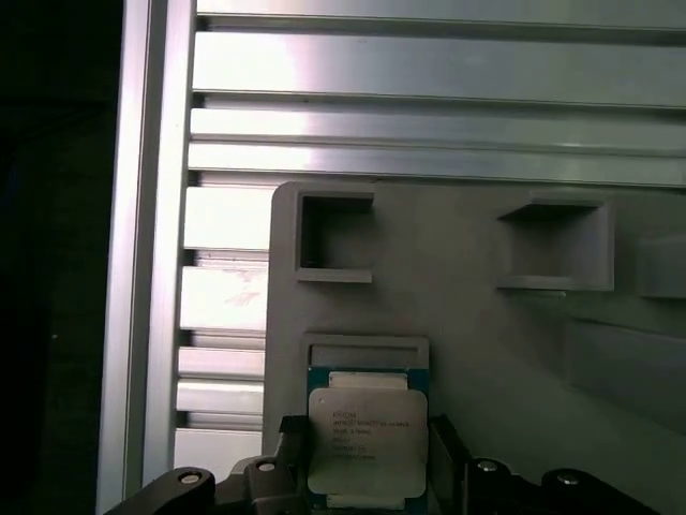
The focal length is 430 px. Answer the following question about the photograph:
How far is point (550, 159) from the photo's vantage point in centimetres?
21.0

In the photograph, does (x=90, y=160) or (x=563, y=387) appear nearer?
(x=563, y=387)

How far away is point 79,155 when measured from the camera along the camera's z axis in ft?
3.44

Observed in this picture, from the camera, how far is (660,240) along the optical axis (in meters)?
0.19

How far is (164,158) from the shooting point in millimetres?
213

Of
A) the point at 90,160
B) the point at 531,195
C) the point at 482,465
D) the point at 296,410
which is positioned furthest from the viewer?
the point at 90,160

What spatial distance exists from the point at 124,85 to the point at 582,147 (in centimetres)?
23.2

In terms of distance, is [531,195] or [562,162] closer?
[531,195]

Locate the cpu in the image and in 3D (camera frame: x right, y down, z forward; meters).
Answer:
[368, 436], at (0.010, 0.062, 0.150)

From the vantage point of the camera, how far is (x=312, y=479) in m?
0.15

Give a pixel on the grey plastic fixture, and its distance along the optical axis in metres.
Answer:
(461, 311), 0.202 metres

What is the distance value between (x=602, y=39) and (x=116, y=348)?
289mm

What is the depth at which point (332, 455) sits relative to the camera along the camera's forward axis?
150mm

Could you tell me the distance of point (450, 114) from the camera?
0.697ft

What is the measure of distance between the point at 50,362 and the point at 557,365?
1.18 metres

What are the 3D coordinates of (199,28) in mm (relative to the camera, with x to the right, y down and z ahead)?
(-73, -121, 218)

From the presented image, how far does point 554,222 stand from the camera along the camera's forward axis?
0.20m

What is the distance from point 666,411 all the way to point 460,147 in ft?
0.45

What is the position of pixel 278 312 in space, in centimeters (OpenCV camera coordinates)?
(-3.0, 2.4, 20.3)
